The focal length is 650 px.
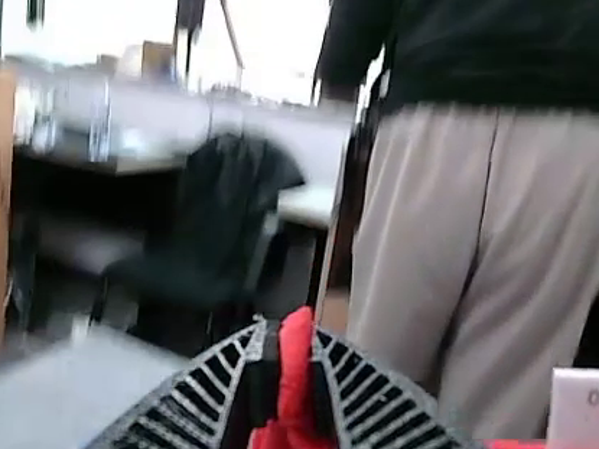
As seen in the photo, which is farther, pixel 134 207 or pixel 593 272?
pixel 134 207

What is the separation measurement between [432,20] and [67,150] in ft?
4.426

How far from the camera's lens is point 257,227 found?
184.6 centimetres

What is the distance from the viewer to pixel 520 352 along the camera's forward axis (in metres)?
0.842

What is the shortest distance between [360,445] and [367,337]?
0.822 metres

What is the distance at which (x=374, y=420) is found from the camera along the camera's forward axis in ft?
0.326

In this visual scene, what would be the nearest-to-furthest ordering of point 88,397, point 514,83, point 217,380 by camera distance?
point 217,380 < point 88,397 < point 514,83

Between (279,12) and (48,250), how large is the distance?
43.15 inches

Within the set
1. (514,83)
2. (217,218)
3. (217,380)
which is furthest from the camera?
(217,218)

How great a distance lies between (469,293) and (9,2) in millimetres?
2450

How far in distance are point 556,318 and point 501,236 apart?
132 millimetres

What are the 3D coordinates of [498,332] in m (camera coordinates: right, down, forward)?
(0.257, 0.140, 0.842)

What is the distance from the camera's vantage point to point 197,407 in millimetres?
105

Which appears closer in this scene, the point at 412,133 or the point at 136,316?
the point at 412,133

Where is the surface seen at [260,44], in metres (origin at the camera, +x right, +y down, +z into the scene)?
(-0.133, -0.619, 2.256)

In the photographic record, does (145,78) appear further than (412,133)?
Yes

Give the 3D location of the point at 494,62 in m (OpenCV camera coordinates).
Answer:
(0.232, -0.193, 0.779)

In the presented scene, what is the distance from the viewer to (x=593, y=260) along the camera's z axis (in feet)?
2.699

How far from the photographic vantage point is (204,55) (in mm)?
2349

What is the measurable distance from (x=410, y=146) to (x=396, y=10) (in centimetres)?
18.5

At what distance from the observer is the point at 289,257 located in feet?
6.098

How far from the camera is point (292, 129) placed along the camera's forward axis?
2.124 meters

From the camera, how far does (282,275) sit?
1.878 metres
